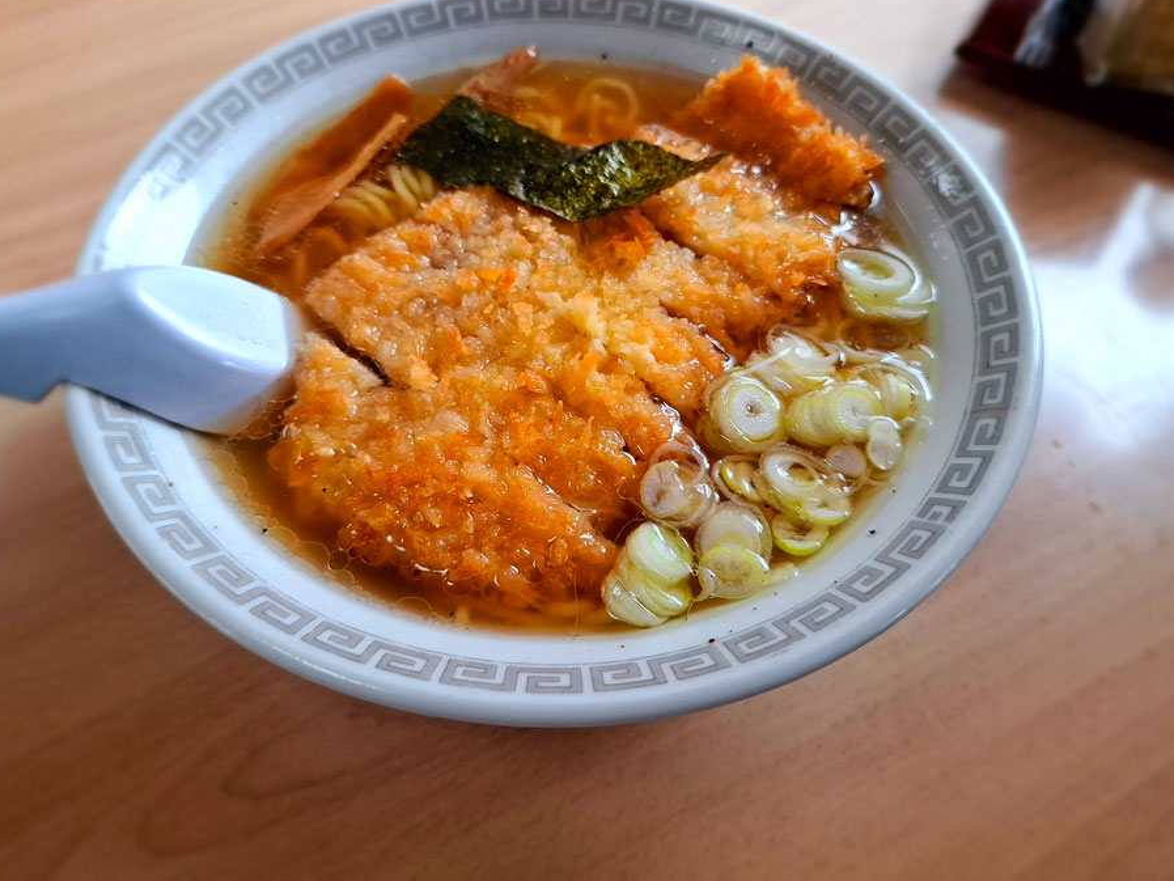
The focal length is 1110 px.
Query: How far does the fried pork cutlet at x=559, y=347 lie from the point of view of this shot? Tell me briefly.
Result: Roughly 25.8 centimeters from the viewpoint.
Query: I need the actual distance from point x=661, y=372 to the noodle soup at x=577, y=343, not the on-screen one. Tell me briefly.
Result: 2.1 centimeters
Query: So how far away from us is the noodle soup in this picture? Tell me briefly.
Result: Estimated at 25.9 centimeters.
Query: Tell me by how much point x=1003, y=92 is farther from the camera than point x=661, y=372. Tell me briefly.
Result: Point x=1003, y=92 sits 7.2 centimeters further back.
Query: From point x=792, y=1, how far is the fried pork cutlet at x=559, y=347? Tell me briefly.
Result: roughly 16.6 centimeters
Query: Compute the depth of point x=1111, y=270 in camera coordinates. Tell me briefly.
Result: 29.1 centimeters.
